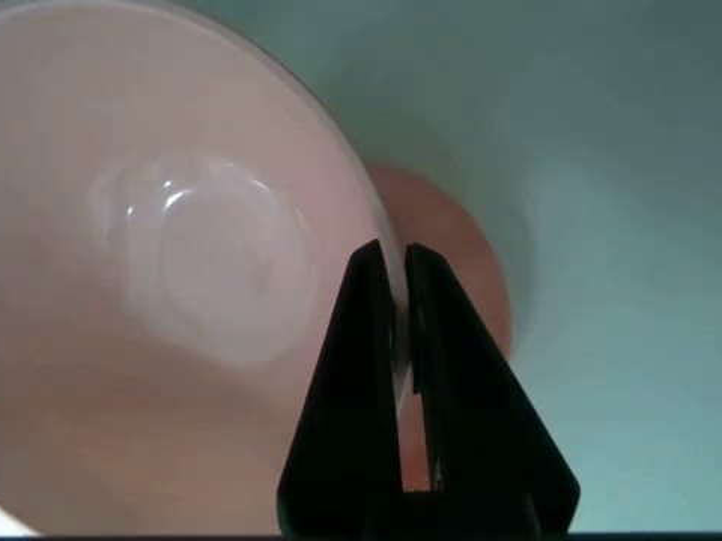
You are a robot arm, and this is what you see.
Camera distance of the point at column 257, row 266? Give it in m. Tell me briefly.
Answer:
About 0.170 m from the camera.
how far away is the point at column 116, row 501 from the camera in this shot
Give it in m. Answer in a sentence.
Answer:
It's roughly 0.154 m from the lens.
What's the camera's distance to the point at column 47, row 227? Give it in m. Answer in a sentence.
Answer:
It's 0.163 m away.
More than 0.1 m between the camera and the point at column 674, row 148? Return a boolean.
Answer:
true
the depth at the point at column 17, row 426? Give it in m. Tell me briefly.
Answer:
0.155 m from the camera.
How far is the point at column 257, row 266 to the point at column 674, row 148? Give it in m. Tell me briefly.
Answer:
Straight line: 0.165 m.
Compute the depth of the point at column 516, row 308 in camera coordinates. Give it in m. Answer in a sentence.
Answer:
I'd estimate 0.193 m.
